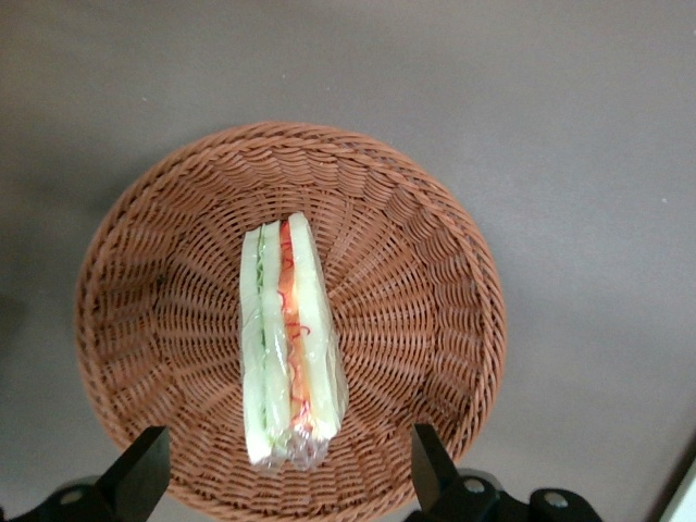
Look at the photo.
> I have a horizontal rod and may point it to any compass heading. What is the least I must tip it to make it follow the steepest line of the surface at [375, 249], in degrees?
approximately 11°
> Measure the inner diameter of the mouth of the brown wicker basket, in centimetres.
approximately 27 cm
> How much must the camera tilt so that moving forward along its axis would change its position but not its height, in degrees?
approximately 80°
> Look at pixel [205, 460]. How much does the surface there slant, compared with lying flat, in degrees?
approximately 51°
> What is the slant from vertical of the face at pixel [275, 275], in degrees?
approximately 41°
